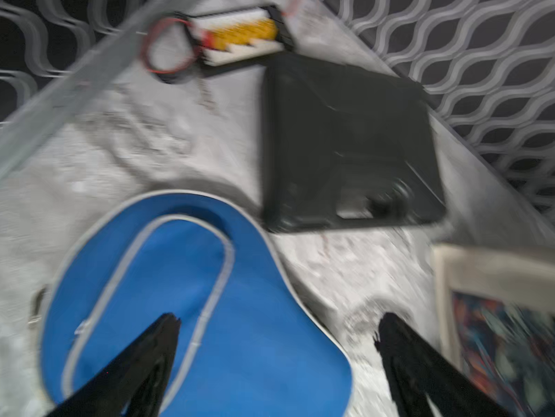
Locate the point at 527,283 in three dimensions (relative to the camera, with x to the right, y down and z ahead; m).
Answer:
(0.267, 0.075, 0.246)

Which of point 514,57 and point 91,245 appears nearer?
point 91,245

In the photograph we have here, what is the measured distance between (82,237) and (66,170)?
0.210 feet

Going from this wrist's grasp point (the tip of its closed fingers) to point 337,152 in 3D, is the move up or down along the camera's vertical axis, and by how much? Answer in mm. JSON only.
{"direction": "up", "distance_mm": 104}

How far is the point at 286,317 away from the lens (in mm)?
230

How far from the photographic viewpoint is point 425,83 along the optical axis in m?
0.404

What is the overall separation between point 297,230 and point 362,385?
20.2 centimetres

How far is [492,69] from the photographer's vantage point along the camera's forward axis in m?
0.341

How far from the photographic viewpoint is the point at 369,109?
0.274 meters

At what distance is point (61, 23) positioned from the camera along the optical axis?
21.3 centimetres

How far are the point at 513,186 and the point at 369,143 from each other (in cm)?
42.7

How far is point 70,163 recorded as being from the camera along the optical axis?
0.233 metres

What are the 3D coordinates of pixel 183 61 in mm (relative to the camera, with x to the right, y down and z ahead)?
(-116, -170, 283)

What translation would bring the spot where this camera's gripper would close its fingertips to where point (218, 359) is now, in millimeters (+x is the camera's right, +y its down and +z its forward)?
(-53, 75, 111)

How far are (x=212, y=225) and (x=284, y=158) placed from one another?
92 millimetres

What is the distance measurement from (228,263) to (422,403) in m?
0.170

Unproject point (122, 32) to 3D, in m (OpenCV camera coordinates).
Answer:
(-0.174, -0.185, 0.257)

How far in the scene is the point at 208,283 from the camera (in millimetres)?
214

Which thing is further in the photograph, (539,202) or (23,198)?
(539,202)

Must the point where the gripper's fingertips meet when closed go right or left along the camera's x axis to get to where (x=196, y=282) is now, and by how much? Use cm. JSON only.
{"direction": "left", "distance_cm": 7.4}

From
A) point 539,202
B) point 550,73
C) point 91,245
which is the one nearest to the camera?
point 91,245

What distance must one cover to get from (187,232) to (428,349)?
0.197 meters

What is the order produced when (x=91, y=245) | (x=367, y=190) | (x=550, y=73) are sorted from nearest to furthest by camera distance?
(x=91, y=245) → (x=367, y=190) → (x=550, y=73)

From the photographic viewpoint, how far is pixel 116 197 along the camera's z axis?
239mm

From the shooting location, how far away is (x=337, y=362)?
0.241 metres

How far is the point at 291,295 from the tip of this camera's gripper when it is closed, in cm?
14.5
